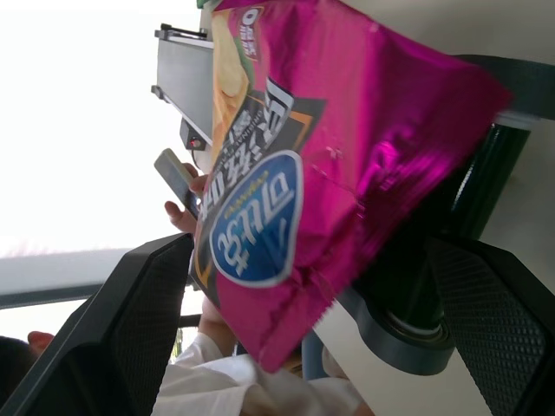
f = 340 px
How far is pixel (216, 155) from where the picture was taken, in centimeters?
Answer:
Approximately 16.4 centimeters
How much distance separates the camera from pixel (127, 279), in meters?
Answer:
Approximately 0.070 meters
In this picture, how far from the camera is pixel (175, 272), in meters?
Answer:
Approximately 0.089 meters
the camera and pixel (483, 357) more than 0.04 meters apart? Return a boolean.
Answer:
True
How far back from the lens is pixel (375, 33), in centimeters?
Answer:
Approximately 6.7 centimeters
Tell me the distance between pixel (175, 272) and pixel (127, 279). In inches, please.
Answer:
Approximately 0.8 inches
